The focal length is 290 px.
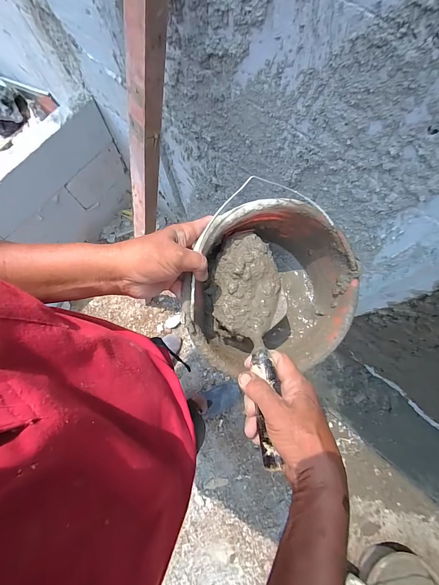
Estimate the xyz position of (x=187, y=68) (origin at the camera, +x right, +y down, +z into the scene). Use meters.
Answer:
(-0.066, -0.472, 0.608)

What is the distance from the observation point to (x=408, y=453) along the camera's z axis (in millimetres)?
1339

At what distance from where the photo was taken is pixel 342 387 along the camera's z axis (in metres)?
1.376

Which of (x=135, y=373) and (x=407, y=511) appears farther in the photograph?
(x=407, y=511)

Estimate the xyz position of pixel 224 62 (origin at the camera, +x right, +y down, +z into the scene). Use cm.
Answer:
(1.0, -42.0, 52.8)

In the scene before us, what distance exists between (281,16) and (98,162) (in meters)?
1.107

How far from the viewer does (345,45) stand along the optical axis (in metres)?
0.376

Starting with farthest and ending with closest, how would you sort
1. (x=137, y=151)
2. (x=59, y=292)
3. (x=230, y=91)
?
(x=137, y=151) > (x=230, y=91) > (x=59, y=292)

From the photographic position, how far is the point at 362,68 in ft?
1.254

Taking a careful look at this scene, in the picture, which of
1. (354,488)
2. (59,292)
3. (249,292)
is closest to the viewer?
(59,292)

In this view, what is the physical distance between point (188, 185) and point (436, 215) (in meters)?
0.840

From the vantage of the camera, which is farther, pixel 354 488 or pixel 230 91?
pixel 354 488

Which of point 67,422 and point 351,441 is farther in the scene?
point 351,441

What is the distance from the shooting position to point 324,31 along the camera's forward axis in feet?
1.248

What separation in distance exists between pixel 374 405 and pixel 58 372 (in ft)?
4.786

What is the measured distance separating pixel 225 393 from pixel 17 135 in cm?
176.1

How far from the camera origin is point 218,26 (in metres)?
0.478

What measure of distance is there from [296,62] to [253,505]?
153.5 cm

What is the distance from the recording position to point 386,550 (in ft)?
4.092

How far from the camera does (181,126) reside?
81.1 centimetres

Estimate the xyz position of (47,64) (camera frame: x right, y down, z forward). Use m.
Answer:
(-0.688, -0.911, 1.156)

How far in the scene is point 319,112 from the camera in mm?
476

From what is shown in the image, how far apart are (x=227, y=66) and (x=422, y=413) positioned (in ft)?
5.104
